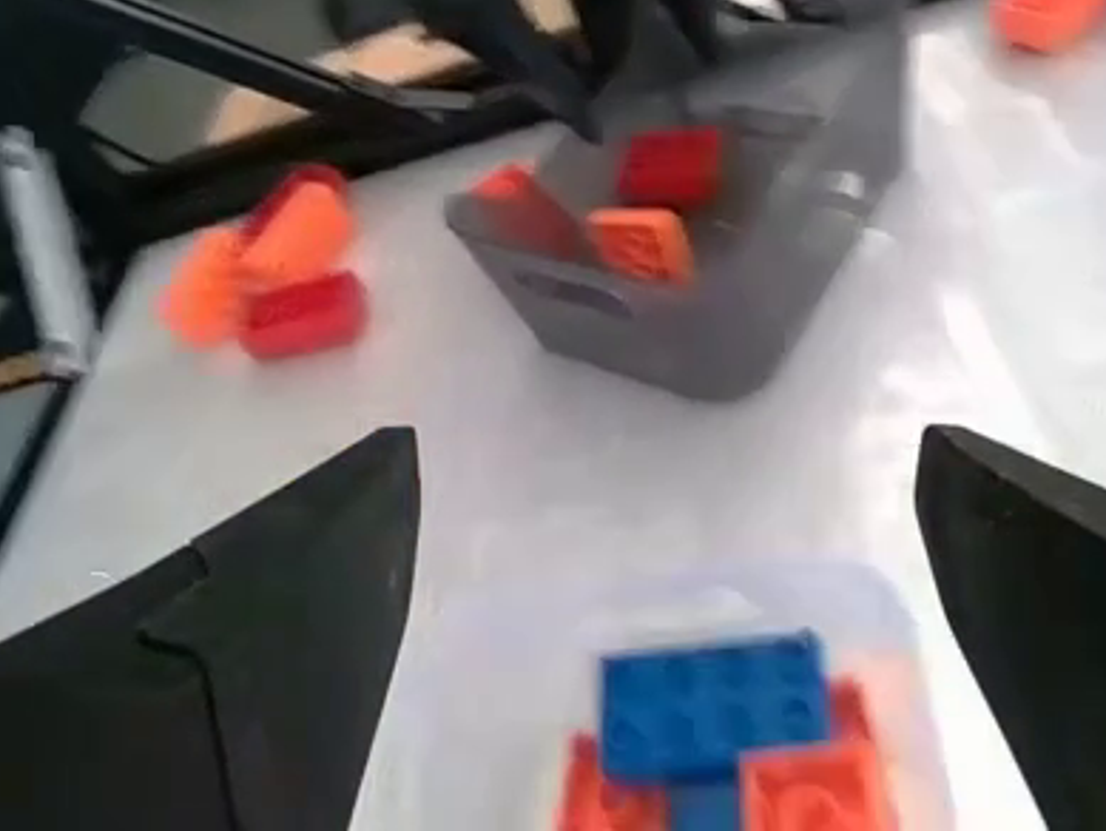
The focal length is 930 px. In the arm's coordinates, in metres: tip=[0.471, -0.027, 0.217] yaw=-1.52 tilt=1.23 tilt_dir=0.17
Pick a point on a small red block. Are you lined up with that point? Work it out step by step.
Small red block: pixel (305, 317)
Where the gripper would land if lowered vertically: below the image
Gap right in the image ≈ -0.215 m
Gap up in the image ≈ 0.284 m
Image right, in the arm's axes = (cos(yaw), sin(yaw)) = (cos(-1.52), sin(-1.52)) = (0.051, -0.999)
Image up, in the arm's axes = (-sin(yaw), cos(yaw)) = (0.999, 0.051)
Move = gap right · image right + gap up · image up = -0.215 · (0.051, -0.999) + 0.284 · (0.999, 0.051) = (0.273, 0.229) m
Target = tip + move = (0.471, -0.027) + (0.273, 0.229) = (0.744, 0.202) m
Distance to move = √(0.273² + 0.229²) = 0.356 m
Lined up (within 0.02 m)? 0.356 ≥ 0.02, so no
